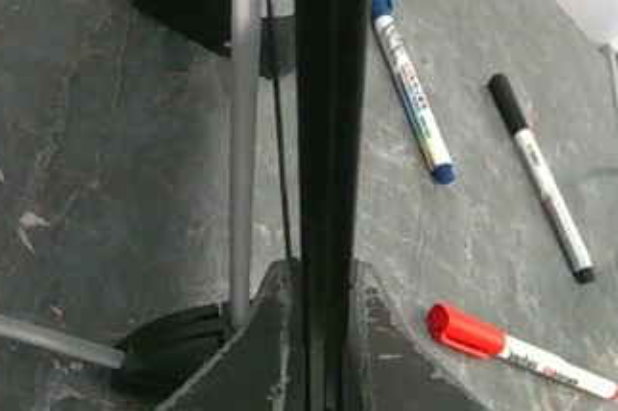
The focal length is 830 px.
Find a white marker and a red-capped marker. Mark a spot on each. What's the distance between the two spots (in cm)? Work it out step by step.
White marker: pixel (503, 96), depth: about 51.9 cm
Red-capped marker: pixel (465, 333), depth: about 34.0 cm
Gap in the image plane: about 12.4 cm
Depth gap = 51.9 - 34.0 = 17.9 cm
Distance = sqrt(gap in the image plane^2 + depth gap^2) = sqrt(12.4^2 + 17.9^2) = 21.8 cm
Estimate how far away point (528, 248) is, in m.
0.448
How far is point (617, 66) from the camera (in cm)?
81.3
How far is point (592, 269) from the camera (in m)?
0.470
